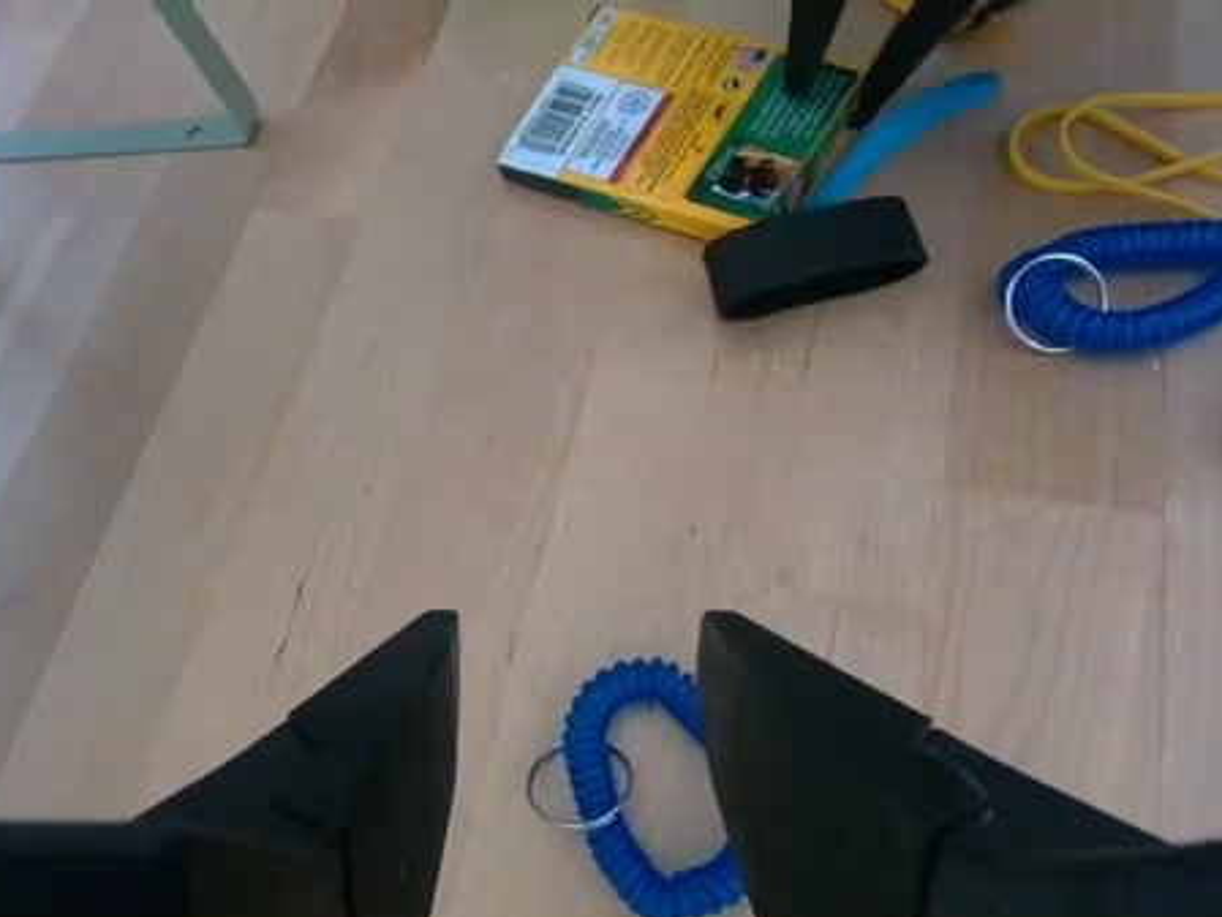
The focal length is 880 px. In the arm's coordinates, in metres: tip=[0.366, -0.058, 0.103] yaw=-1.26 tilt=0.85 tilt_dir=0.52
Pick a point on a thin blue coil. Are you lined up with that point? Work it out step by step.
Thin blue coil: at (679, 896)
Spot straight below the gripper: (649, 794)
Offset right in the image ~ 0.004 m
Offset up in the image ~ -0.022 m
Image right, in the arm's axes = (cos(yaw), sin(yaw)) = (cos(-1.26), sin(-1.26)) = (0.306, -0.952)
Image up, in the arm's axes = (-sin(yaw), cos(yaw)) = (0.952, 0.306)
Move = offset right * image right + offset up * image up = 0.004 * (0.306, -0.952) + (-0.022) * (0.952, 0.306) = (-0.020, -0.011) m
New position = tip + move = (0.366, -0.058) + (-0.020, -0.011) = (0.346, -0.069) m
Distance to move = sqrt((-0.020)**2 + (-0.011)**2) = 0.023 m
Lined up (within 0.02 m)? 0.023 >= 0.02, so no
